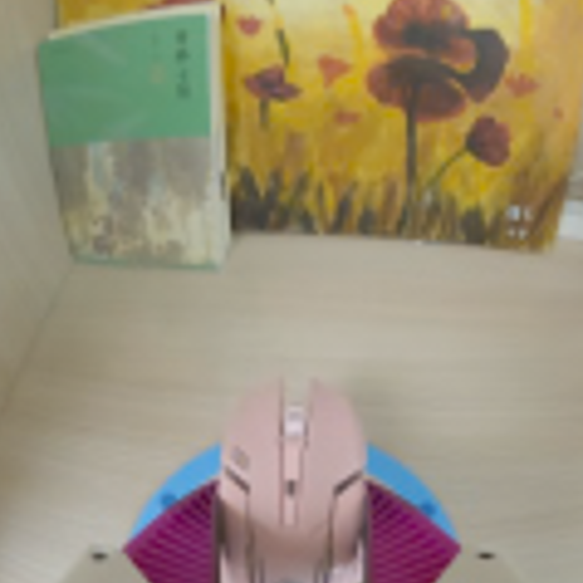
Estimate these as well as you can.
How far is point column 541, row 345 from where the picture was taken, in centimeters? Around 33.0cm.
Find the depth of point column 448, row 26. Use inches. Around 11.4in.
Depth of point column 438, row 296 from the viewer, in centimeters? Around 37.2cm.
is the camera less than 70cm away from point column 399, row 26 Yes.
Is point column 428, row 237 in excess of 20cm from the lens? Yes.
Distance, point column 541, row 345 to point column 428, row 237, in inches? Around 6.0in.
